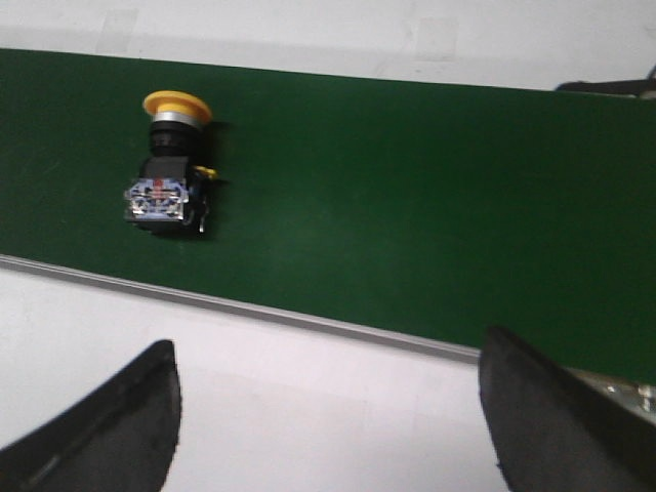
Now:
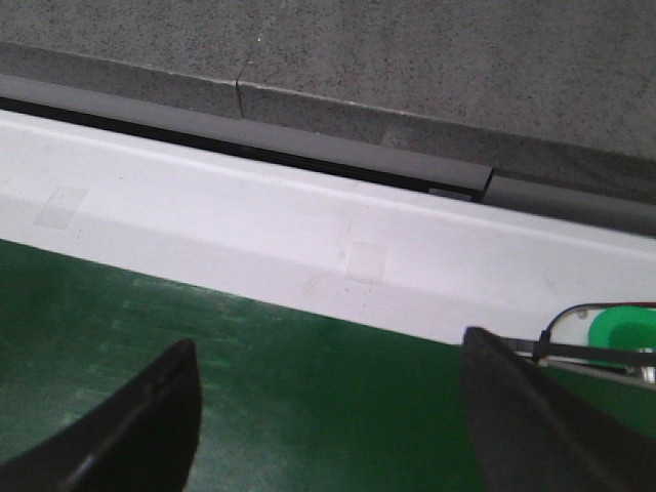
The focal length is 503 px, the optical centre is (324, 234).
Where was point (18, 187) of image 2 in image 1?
[75, 18]
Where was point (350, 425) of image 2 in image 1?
[432, 180]
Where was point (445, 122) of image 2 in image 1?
out of view
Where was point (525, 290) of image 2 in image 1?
[620, 41]
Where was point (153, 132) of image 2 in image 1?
out of view
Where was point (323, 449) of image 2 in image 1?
[408, 203]
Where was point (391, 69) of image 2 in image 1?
out of view
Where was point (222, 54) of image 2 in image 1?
out of view
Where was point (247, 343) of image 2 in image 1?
[321, 119]
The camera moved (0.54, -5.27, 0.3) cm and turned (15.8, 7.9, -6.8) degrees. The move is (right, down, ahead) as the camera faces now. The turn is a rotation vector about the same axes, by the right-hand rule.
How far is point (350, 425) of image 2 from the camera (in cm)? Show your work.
Match in image 1: (432, 180)
Lens distortion: small
With the camera's turn undone = (432, 180) rotated by (-15.8, -7.9, 6.8) degrees = (359, 328)
Shift in y = 328 − 425 = -97 px
Pixels from centre = 328 − 234 = 94 px
Depth = (focal length × move down − pixels from centre × move ahead) / shift = (503 × (-5.27) − 94 × 0.3) / (-97) = (-2650.81 − 28.2) / (-97) = -2679.01 / (-97) = 27.6 cm
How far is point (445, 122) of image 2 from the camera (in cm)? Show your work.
Match in image 1: out of view, so can't triangulate
Estimated depth ≈ 39.1 cm
